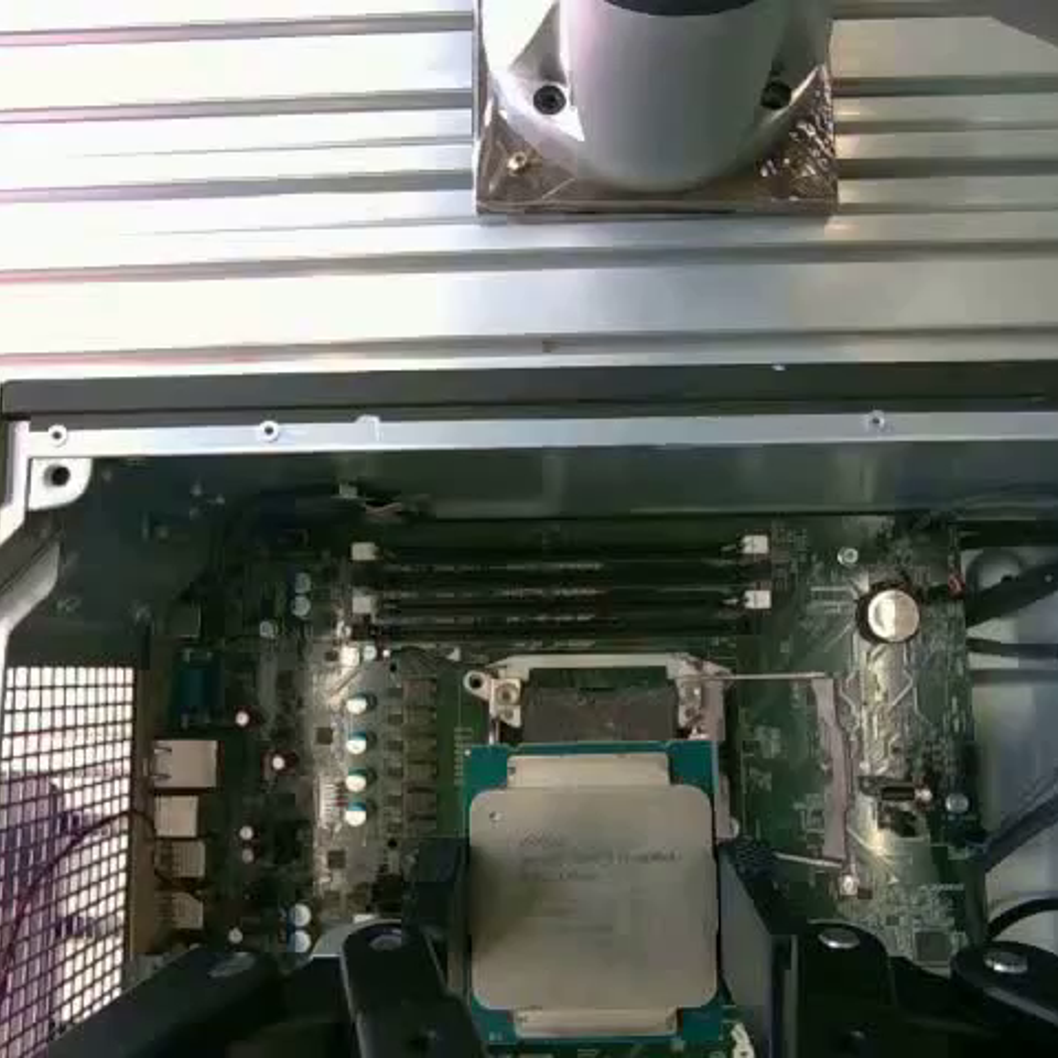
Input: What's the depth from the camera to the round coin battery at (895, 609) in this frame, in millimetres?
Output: 334 millimetres
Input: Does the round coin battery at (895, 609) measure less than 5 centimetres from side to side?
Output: yes
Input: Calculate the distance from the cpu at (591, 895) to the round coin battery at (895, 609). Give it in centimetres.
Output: 22.5 centimetres
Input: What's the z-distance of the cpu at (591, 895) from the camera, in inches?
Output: 6.0 inches
